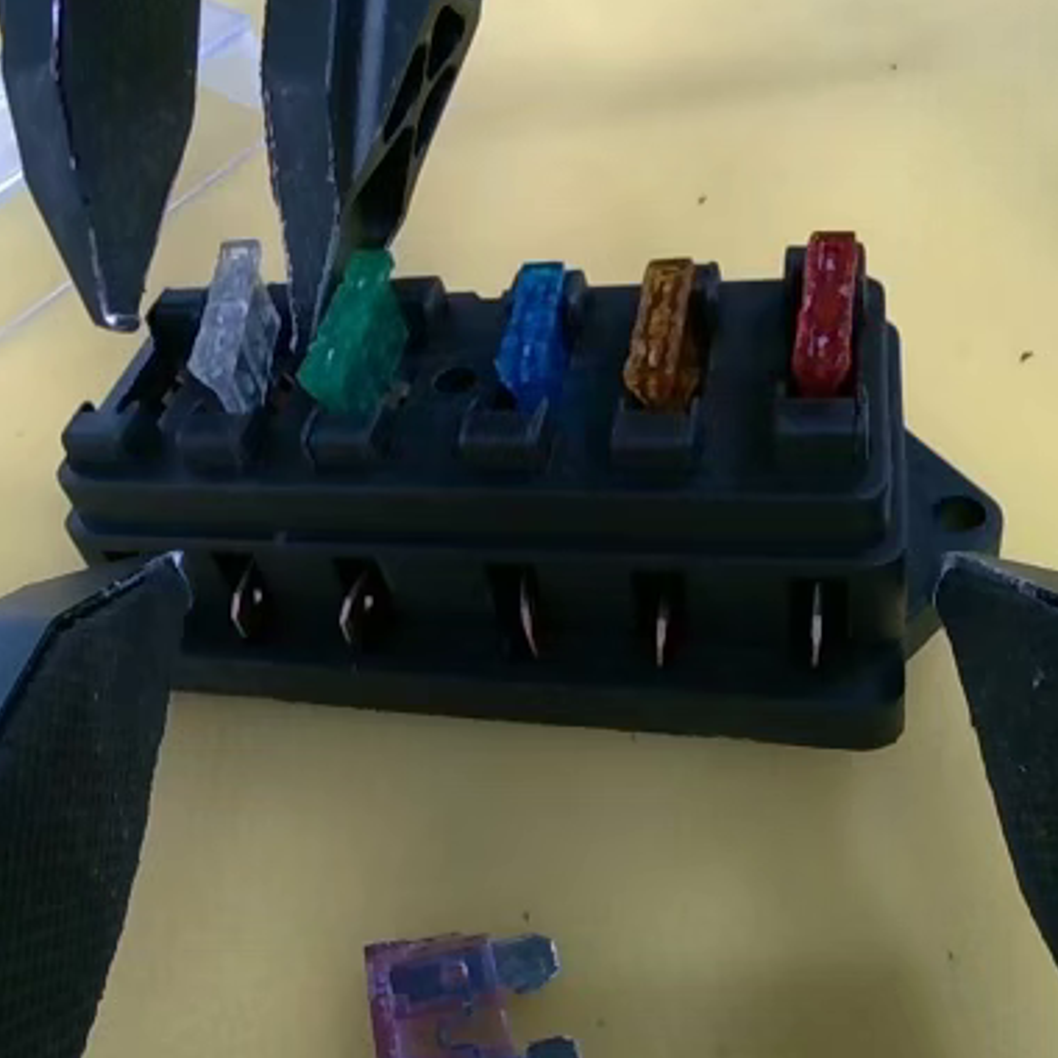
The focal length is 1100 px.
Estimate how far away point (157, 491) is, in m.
0.120
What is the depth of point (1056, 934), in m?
0.081
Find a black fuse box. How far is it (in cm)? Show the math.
Location: (597, 561)
Opposite edges: (65, 434), (997, 513)
Apparent size = √((997 − 65)² + (513 − 434)²) = 935 px
Real size ≈ 10.3 cm
Distance from the camera = focal length × real size ÷ apparent size = 1100 × 10.3 ÷ 935 = 12.1 cm
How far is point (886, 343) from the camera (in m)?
0.115
